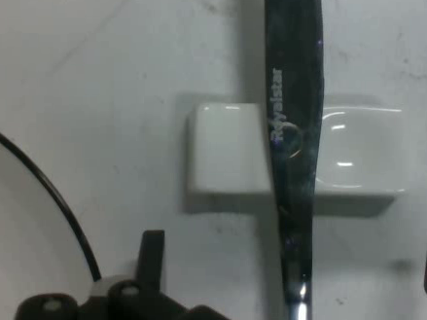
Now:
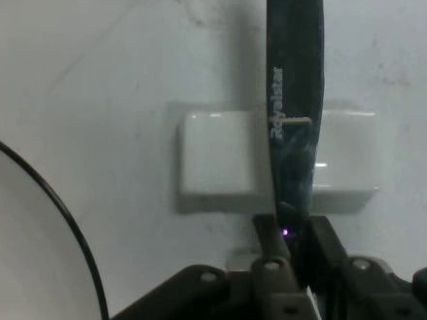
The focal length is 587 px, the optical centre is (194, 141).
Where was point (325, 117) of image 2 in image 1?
[347, 113]
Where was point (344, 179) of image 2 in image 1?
[368, 179]
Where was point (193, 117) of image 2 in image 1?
[205, 109]
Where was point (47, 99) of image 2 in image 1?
[46, 86]
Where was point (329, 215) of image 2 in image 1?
[349, 218]
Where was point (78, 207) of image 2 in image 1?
[77, 204]
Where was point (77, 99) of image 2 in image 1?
[79, 87]
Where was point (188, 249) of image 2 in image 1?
[195, 252]
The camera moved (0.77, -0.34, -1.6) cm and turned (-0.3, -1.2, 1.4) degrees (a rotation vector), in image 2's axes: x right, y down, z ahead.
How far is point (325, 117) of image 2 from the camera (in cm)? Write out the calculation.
In image 1: (347, 113)
Lens distortion: small
Without the rotation = (347, 113) rotated by (0.3, 1.2, -1.4) degrees = (359, 106)
Shift in x = 359 − 325 = 34 px
Pixels from centre = 359 − 194 = 165 px
Depth = (focal length × move right − pixels from centre × move ahead) ÷ shift = (587 × 0.77 − 165 × (-1.6)) ÷ 34 = (451.99 − (-264)) ÷ 34 = 715.99 ÷ 34 = 21.1 cm
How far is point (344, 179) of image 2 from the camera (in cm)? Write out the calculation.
In image 1: (368, 179)
Lens distortion: small
Without the rotation = (368, 179) rotated by (0.3, 1.2, -1.4) degrees = (382, 172)
Shift in x = 382 − 344 = 38 px
Pixels from centre = 382 − 194 = 188 px
Depth = (focal length × move right − pixels from centre × move ahead) ÷ shift = (587 × 0.77 − 188 × (-1.6)) ÷ 38 = (451.99 − (-300.8)) ÷ 38 = 752.79 ÷ 38 = 19.8 cm
